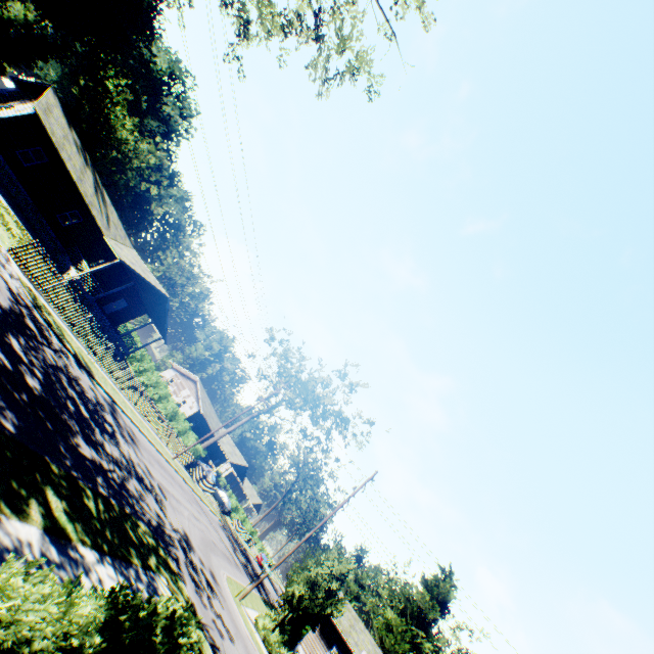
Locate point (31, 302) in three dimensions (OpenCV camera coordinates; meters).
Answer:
(-12.37, -1.00, 13.67)

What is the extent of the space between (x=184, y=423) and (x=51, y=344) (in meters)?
25.0

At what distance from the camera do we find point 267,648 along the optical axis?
63.5 feet

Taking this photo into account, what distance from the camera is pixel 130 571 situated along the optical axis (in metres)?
8.11

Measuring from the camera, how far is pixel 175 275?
78.1 metres

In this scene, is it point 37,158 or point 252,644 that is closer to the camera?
point 252,644

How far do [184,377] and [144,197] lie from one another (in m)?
44.7

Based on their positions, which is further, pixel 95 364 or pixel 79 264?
pixel 79 264

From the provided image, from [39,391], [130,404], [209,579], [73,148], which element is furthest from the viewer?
[73,148]

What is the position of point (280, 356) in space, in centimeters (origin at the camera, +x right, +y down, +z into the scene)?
(-654, 410, 4600)

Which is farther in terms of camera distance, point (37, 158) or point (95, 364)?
point (37, 158)

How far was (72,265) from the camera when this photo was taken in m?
27.6

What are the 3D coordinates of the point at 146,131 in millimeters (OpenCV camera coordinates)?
(-36369, -39459, 65938)

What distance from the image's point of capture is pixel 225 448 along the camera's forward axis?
184 feet

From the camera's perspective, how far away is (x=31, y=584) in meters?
3.74

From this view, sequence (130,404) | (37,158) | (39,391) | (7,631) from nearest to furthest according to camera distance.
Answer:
(7,631)
(39,391)
(130,404)
(37,158)

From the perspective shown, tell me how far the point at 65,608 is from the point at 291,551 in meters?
21.0

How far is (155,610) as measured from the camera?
6086 millimetres

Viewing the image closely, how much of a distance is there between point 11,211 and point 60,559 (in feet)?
86.1

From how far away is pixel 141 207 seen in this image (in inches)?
2844

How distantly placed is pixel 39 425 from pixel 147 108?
8286 centimetres

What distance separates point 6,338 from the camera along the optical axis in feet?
30.3

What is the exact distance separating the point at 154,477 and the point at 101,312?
18961 mm
